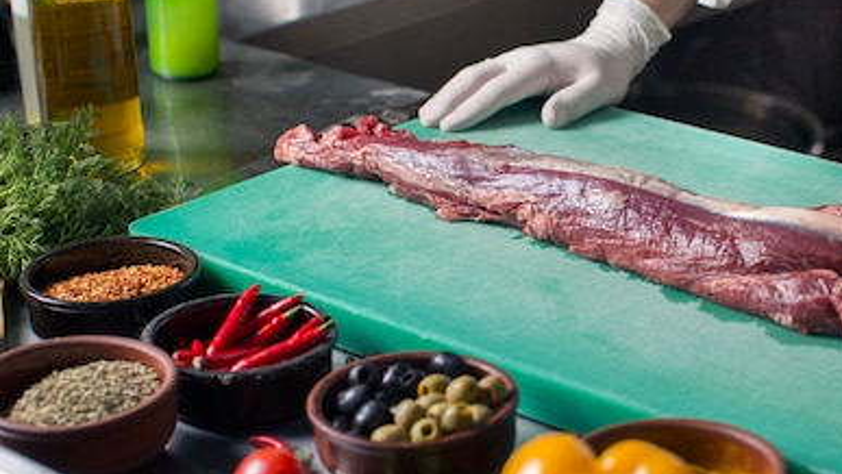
The image puts the raw meat at [732, 248] at a depth of 1.60 meters.
The raw meat at [732, 248] and the point at [5, 457] sit about 0.45 meters from each other.
From the viewpoint of this photo, the white latex glove at [555, 70] is 1.89 meters away.
The distance of the white latex glove at [555, 70] from the point at [777, 166] is about 0.20 meters.
The point at [708, 392] lies at roughly 1.49 meters from the camera.
